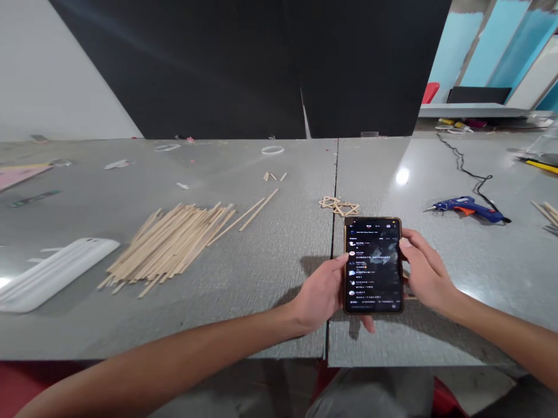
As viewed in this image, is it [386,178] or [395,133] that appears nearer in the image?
[386,178]

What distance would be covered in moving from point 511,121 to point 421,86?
66.5cm

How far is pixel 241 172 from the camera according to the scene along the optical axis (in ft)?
2.240

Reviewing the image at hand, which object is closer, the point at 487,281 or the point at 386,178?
the point at 487,281

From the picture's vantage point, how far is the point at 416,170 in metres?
0.492

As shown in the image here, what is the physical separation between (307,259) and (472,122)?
1.186 metres

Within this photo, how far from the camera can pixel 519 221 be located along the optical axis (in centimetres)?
26.9

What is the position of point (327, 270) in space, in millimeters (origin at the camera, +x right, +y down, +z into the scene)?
(56, 97, 221)

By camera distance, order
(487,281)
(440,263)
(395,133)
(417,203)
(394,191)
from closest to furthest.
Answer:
1. (440,263)
2. (487,281)
3. (417,203)
4. (394,191)
5. (395,133)

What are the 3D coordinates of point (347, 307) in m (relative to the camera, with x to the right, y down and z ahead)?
(0.086, 0.169, 0.232)

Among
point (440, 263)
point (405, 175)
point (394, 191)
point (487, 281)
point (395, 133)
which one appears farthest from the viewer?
point (395, 133)

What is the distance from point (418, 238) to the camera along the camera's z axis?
20.7 centimetres

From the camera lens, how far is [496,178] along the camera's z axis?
1.250ft

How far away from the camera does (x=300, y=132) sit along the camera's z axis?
2.742 ft

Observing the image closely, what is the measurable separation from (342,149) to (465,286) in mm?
686

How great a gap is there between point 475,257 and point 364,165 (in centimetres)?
45.4

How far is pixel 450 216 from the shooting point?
0.328 meters

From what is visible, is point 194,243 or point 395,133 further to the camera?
point 395,133

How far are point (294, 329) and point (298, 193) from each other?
15.14 inches

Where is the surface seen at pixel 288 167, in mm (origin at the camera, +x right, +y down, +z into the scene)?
(33, -182, 653)

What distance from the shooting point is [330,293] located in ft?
0.762

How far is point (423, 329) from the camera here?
8.16 inches

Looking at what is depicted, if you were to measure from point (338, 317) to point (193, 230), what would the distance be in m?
0.365
